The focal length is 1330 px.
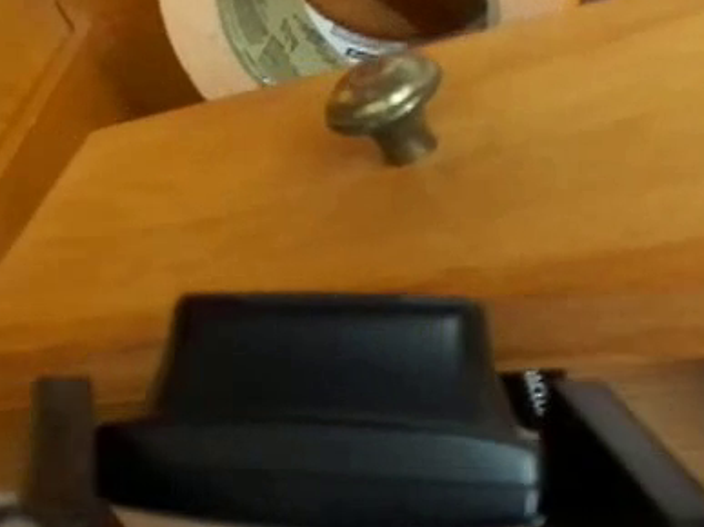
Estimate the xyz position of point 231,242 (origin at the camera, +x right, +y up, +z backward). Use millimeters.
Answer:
(-23, 4, -255)

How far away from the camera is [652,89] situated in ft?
0.766

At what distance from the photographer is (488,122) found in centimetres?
24.7

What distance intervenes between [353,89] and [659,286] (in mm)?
67

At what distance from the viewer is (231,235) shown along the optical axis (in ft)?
0.843

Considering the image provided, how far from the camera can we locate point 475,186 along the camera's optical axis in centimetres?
23.4

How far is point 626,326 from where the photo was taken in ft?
0.678

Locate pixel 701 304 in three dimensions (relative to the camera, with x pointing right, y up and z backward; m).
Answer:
(0.047, -0.006, -0.200)

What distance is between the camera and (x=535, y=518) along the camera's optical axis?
0.169 m

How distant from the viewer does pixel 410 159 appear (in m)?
0.248

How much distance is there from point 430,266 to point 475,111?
4.2cm

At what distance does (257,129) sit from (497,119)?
0.058m

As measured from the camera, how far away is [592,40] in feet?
0.831

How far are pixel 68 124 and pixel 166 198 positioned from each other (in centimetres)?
20.5

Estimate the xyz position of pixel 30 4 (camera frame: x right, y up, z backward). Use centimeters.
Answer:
(-11.6, 9.5, -47.5)

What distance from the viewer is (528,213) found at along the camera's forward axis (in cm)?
22.2

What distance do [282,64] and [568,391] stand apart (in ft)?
0.903
